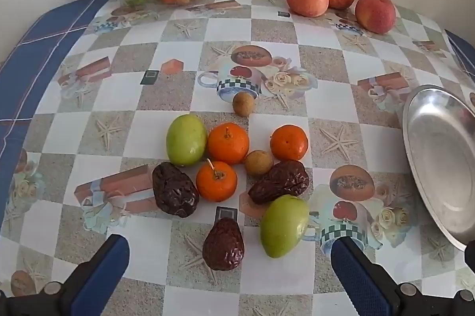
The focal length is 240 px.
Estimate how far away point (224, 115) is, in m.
0.265
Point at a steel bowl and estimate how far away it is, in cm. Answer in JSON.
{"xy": [432, 116], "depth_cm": 25.6}
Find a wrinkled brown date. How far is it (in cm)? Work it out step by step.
Pixel: (288, 176)
Edges: (249, 197), (305, 171)
Apparent size = sqrt((305 - 249)**2 + (197 - 171)**2) = 62 px
Real size ~ 5.4 cm
Distance = focal length * real size / apparent size = 240 * 5.4 / 62 = 20.9 cm
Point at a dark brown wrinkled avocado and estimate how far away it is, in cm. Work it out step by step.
Pixel: (222, 250)
Edges: (203, 244), (243, 244)
Apparent size = 243 - 203 = 40 px
Real size ~ 3.2 cm
Distance = focal length * real size / apparent size = 240 * 3.2 / 40 = 19.2 cm
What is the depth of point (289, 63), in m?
0.294
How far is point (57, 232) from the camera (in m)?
0.213
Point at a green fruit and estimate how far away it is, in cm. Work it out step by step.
Pixel: (284, 223)
Edges: (266, 252), (299, 198)
Apparent size = sqrt((299 - 266)**2 + (252 - 198)**2) = 63 px
Real size ~ 5.1 cm
Distance = focal length * real size / apparent size = 240 * 5.1 / 63 = 19.4 cm
